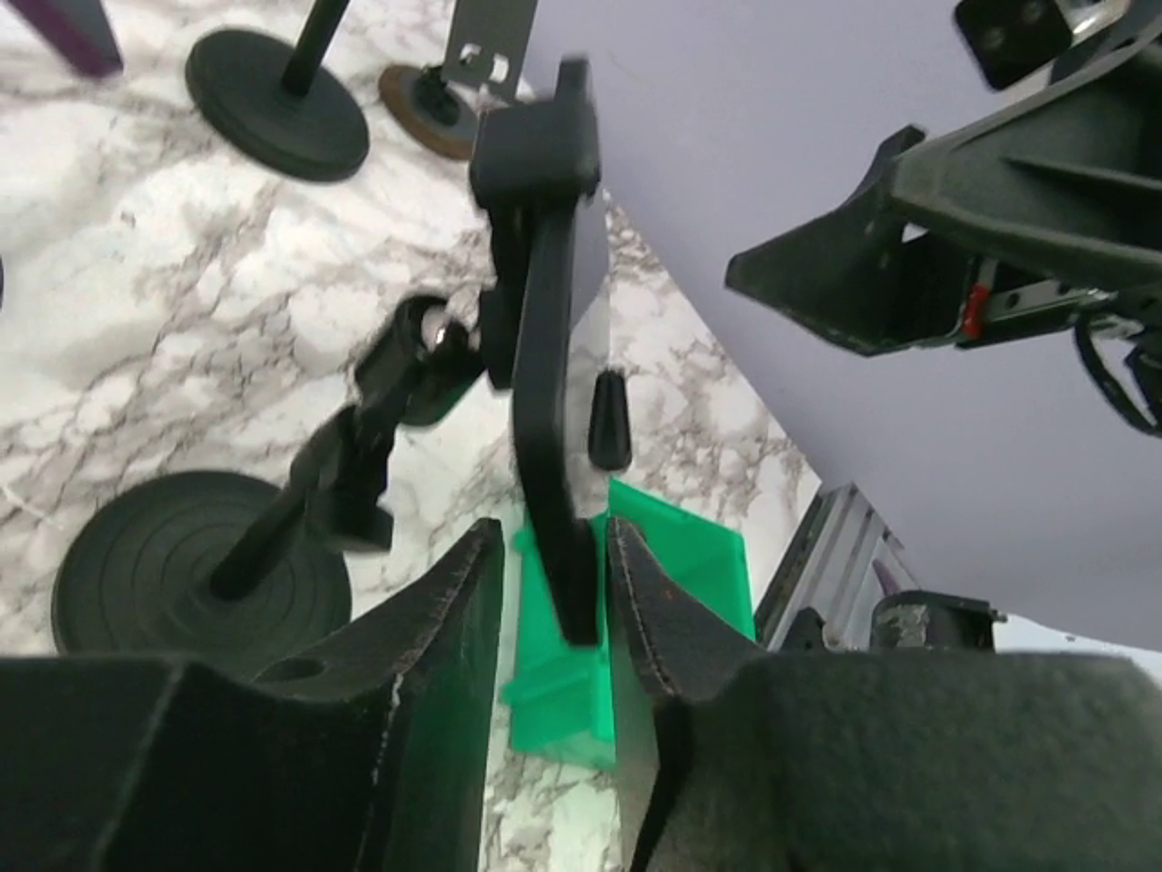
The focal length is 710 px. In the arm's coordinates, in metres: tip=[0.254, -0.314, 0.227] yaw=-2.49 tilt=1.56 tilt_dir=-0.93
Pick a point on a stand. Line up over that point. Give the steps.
Stand: pixel (267, 95)
Going straight down, the gripper lands at: (232, 756)
Gap right in the image: about -0.101 m (measured parallel to the ground, though from here the point appears right of the landing spot)
Gap up in the image: about 0.357 m
Image right, in the arm's axes = (cos(yaw), sin(yaw)) = (cos(-2.49), sin(-2.49)) = (-0.795, -0.606)
Image up, in the arm's axes = (-sin(yaw), cos(yaw)) = (0.606, -0.795)
Move = gap right * image right + gap up * image up = -0.101 * (-0.795, -0.606) + 0.357 * (0.606, -0.795) = (0.297, -0.223) m
New position = tip + move = (0.254, -0.314) + (0.297, -0.223) = (0.551, -0.537) m
Length of the move = sqrt(0.297^2 + (-0.223)^2) = 0.371 m
Lined up to begin with (within 0.02 m)? 0.371 >= 0.02, so no
